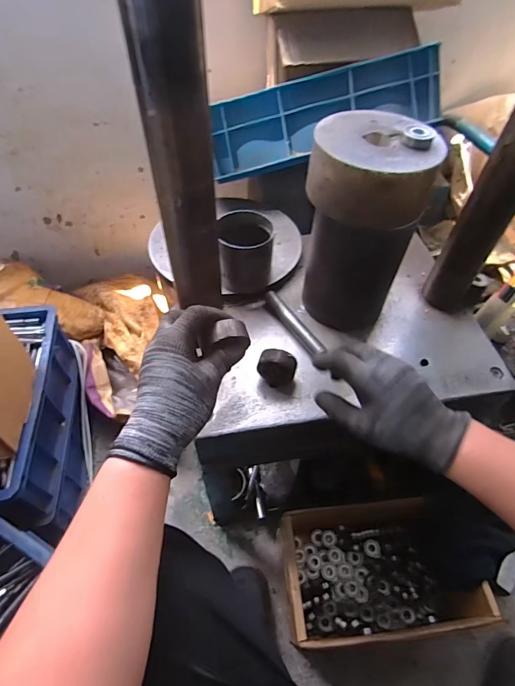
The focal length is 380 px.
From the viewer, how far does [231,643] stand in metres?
0.334

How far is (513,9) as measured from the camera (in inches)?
30.94

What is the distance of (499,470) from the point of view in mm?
326

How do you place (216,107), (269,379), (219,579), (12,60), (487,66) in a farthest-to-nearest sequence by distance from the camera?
1. (487,66)
2. (12,60)
3. (216,107)
4. (269,379)
5. (219,579)

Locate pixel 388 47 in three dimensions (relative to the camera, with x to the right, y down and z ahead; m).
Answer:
(0.224, -0.504, 0.656)

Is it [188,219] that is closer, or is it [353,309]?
[188,219]

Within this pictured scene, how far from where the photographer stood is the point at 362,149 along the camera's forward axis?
1.349 ft

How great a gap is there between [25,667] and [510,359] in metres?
0.753

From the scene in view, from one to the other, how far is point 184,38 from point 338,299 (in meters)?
0.352

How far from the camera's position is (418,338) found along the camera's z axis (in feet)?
1.888

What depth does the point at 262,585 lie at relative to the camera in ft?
2.380

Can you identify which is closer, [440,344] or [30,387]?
[440,344]

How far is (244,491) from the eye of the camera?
0.770 m

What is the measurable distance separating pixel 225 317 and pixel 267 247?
0.210 m

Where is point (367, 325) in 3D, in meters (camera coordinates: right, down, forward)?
(0.173, -0.027, 0.597)

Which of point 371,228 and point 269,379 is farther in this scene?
point 269,379

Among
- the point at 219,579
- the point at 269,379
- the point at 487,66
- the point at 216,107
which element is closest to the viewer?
the point at 219,579

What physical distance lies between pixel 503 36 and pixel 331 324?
30.85 inches

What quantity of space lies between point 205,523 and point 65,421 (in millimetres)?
365

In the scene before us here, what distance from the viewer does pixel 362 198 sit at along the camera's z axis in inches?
16.49

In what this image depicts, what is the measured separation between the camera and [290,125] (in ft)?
2.159

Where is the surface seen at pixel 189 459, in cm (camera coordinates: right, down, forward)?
(-15.3, 26.3, 86.1)

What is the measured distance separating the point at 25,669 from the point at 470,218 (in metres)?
0.628
